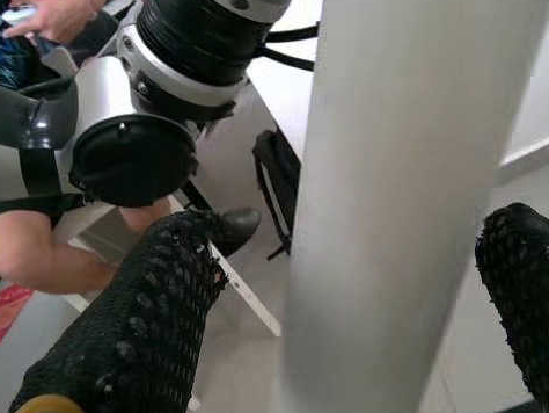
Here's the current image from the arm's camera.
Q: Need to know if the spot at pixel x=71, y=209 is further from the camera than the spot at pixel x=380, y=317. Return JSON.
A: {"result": true}
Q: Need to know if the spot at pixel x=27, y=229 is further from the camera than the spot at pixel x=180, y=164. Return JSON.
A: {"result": true}
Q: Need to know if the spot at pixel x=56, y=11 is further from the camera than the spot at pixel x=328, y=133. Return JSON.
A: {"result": true}
